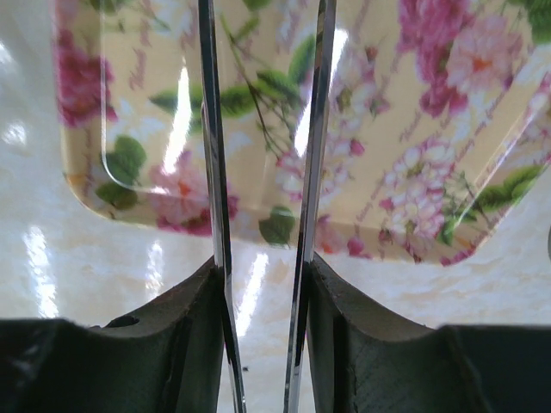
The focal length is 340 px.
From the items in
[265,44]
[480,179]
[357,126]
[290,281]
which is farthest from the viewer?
[290,281]

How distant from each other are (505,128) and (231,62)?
134 millimetres

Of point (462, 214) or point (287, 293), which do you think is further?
point (287, 293)

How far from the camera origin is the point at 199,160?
15.3 cm

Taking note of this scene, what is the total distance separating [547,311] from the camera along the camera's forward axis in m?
0.268

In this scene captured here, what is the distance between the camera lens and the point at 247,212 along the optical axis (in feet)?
0.564

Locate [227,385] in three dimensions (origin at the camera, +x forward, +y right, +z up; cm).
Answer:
(27.7, -3.9, -14.5)

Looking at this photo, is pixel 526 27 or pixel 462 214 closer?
pixel 526 27

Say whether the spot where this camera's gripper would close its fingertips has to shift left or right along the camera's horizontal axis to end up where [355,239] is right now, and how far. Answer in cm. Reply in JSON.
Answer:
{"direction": "right", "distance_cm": 4.8}

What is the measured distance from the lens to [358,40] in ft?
0.426

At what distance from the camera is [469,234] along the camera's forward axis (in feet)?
0.629

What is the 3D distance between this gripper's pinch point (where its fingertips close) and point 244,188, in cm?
3.6

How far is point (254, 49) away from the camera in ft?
0.420

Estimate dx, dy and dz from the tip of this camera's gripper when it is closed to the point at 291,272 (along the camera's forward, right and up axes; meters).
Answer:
(0.059, 0.014, -0.019)

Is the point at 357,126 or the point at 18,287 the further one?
the point at 18,287

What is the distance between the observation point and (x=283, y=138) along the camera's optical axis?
15.1cm

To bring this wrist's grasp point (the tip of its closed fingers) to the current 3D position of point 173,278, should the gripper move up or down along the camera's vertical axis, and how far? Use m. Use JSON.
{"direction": "down", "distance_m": 0.021}

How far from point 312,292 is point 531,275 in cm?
21.6

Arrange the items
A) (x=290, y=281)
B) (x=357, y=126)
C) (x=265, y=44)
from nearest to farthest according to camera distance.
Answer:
(x=265, y=44)
(x=357, y=126)
(x=290, y=281)

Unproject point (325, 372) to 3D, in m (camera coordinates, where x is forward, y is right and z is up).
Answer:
(0.083, 0.012, -0.040)

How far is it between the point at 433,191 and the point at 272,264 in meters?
0.099

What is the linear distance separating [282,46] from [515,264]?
216 mm

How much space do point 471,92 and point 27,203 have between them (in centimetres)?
21.2

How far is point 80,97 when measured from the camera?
125 millimetres

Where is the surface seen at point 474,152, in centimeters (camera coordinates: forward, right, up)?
(16.8, 10.0, 2.8)

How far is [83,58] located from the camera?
11.9cm
